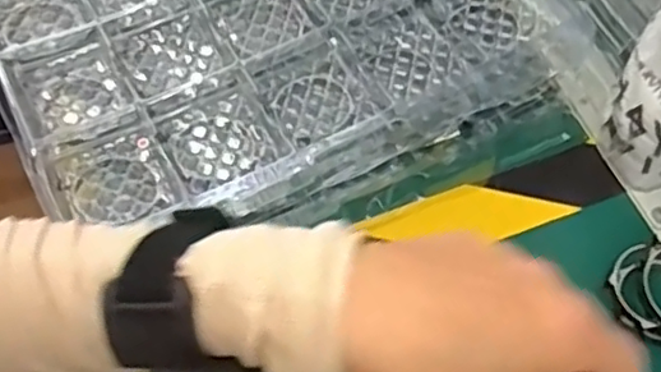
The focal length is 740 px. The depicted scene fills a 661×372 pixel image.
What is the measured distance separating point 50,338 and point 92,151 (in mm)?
161

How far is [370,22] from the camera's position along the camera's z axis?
447mm

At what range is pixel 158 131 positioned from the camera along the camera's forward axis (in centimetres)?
40.5

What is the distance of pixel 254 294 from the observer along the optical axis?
0.224 metres

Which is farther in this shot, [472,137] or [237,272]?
[472,137]

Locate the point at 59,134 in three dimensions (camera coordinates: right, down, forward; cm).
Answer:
(-14.5, -2.7, 39.8)

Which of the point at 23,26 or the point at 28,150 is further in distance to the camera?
the point at 23,26

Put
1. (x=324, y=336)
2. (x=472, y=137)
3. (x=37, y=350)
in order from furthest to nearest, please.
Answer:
(x=472, y=137) → (x=37, y=350) → (x=324, y=336)

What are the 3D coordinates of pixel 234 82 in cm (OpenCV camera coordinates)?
(-5.4, -5.8, 42.2)

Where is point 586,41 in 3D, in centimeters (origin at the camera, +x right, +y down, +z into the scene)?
(13.9, -7.8, 40.8)

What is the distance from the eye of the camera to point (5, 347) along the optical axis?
0.266 m

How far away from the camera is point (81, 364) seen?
26.1cm

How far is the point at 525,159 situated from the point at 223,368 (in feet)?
0.797

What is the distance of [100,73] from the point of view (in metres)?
0.426

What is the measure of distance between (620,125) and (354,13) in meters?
0.167

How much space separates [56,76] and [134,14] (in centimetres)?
5.9

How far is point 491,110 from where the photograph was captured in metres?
0.422

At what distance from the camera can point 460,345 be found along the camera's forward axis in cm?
22.5

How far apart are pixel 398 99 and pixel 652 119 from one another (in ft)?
0.429

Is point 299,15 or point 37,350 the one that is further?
point 299,15

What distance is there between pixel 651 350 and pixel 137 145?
0.958 feet

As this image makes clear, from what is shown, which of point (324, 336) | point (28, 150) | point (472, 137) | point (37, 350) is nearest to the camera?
point (324, 336)

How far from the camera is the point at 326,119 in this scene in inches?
15.96
